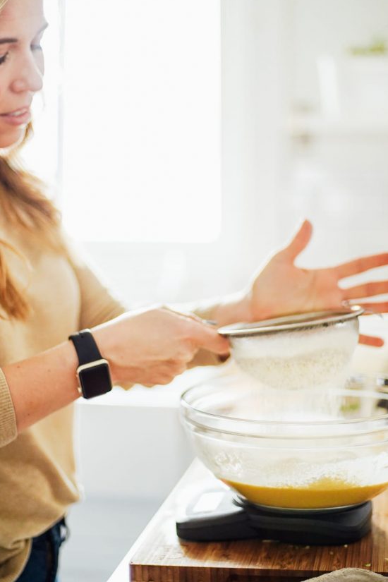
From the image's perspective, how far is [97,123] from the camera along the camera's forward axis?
8.44 feet

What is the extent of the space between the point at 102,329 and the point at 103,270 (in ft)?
5.37

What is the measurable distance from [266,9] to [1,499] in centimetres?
170

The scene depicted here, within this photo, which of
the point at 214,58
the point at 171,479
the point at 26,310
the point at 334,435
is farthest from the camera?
the point at 214,58

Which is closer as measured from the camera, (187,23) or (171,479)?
(171,479)

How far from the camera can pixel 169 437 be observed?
2.03 m

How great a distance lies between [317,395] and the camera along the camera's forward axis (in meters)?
1.22

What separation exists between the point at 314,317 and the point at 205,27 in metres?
1.59

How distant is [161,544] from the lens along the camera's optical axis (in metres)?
0.97

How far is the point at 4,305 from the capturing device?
1.10 meters

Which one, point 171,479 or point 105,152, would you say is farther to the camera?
point 105,152

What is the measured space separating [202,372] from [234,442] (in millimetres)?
1384

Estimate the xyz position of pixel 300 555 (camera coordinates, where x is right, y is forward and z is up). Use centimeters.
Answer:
(13, 94, -33)

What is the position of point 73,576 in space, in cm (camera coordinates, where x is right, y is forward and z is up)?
(-34, 213, -79)

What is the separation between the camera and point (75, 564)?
214 cm

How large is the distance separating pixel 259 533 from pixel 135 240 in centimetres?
173

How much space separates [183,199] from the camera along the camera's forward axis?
2553 mm

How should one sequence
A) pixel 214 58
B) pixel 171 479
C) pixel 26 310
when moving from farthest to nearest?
1. pixel 214 58
2. pixel 171 479
3. pixel 26 310

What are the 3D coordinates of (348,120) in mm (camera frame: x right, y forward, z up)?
(433, 2089, 477)

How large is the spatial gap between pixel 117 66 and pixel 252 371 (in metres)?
1.72

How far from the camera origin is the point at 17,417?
96 centimetres

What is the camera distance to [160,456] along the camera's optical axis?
2.05 meters

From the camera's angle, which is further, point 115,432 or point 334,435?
point 115,432
